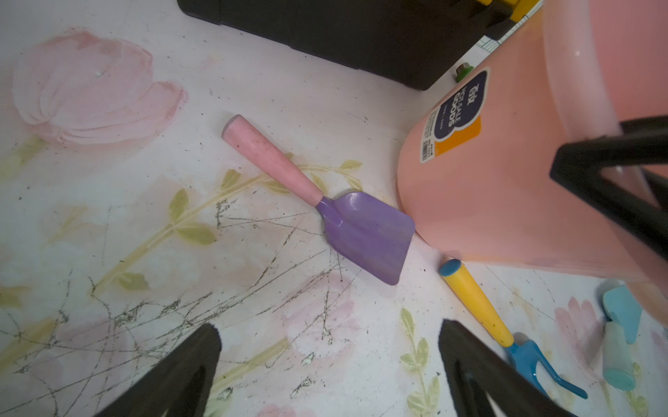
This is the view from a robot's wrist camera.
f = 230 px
Query: If the robot grabbed at the view's centre and missed the blue fork at 480,303, on which side of the blue fork at 480,303 did that attempt land, left or right?
Result: left
Query: In the camera image, the blue fork at 480,303 is present on which side of the purple scoop at 364,235: right or left?
Result: right
Query: Reading the image from its top edge downward, does the blue fork at 480,303 come before the purple scoop at 364,235?
Result: no
